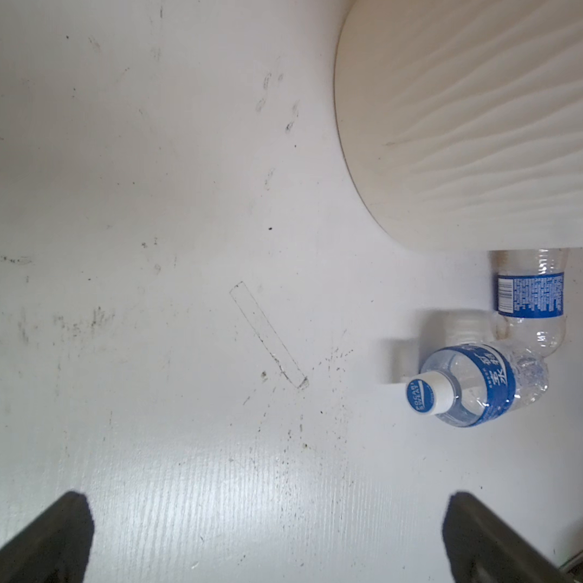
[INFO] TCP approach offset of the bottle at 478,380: 173 millimetres
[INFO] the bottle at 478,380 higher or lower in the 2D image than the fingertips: higher
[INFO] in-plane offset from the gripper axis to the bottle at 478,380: 168 millimetres to the right, then 94 millimetres down
